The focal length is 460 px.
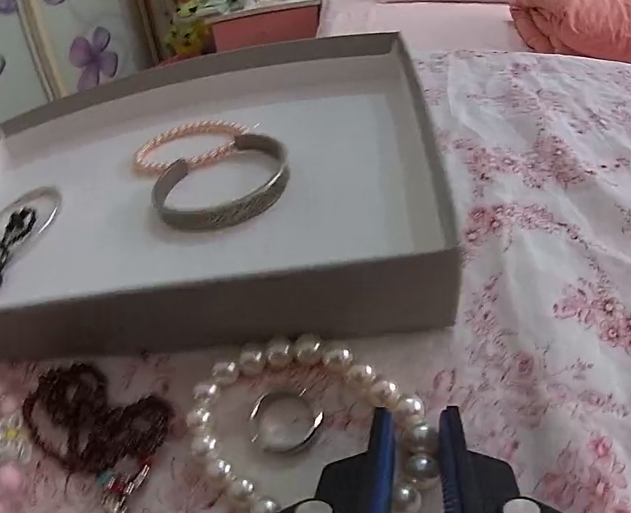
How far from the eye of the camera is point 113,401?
147mm

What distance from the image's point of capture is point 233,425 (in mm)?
134

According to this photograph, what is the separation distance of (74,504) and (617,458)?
0.170 m

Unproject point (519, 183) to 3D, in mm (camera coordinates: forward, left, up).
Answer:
(194, -90, 35)

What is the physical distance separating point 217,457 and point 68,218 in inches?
6.97

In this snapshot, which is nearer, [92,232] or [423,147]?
[423,147]

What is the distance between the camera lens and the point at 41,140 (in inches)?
12.42

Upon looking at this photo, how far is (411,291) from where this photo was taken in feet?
0.431

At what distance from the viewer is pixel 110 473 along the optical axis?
124mm

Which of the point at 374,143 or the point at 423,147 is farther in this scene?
the point at 374,143

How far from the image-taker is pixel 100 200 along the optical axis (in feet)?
0.791

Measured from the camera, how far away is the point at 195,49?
1916 millimetres

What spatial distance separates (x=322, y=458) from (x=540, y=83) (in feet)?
0.900

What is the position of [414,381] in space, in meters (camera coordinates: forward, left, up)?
(0.134, -0.029, -0.038)

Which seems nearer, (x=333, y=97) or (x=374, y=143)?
(x=374, y=143)

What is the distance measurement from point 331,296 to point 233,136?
5.61 inches

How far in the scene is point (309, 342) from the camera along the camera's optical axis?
143mm
